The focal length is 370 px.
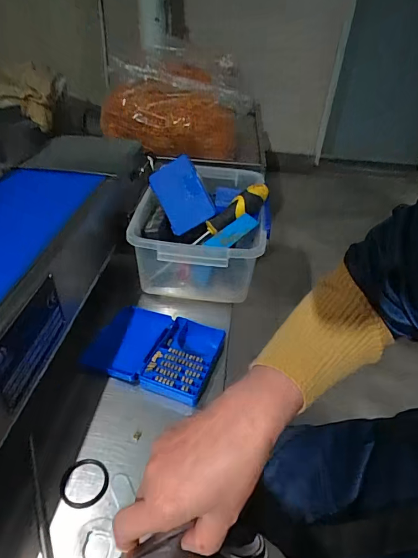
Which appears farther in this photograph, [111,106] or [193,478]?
[111,106]

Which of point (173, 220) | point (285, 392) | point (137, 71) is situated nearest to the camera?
point (285, 392)

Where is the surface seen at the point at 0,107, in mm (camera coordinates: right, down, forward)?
(-743, -611, 1338)

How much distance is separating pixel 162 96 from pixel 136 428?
1.038 m

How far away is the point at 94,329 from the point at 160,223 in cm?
20.1

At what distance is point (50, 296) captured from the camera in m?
0.355

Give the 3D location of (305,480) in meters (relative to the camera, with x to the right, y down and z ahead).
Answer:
(0.121, 0.251, 0.469)

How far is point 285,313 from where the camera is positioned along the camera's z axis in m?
1.466

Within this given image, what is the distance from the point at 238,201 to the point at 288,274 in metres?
1.392

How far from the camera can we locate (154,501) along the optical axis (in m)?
0.252

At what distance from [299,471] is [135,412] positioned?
0.778ft

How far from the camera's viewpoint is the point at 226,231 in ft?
1.646

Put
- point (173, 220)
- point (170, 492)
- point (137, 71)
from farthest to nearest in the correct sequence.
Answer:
point (137, 71), point (173, 220), point (170, 492)

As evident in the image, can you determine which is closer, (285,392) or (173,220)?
(285,392)

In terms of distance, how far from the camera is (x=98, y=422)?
38.3 centimetres

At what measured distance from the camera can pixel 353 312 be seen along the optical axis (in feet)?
1.085

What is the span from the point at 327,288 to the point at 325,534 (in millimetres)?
262

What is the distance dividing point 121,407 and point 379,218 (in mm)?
1985

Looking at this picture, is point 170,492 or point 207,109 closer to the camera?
point 170,492

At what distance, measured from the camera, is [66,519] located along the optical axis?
314 millimetres

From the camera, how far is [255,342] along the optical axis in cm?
140.7

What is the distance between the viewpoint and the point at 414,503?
0.976ft

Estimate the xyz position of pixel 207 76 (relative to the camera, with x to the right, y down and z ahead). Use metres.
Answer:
(-0.005, -0.673, 1.249)
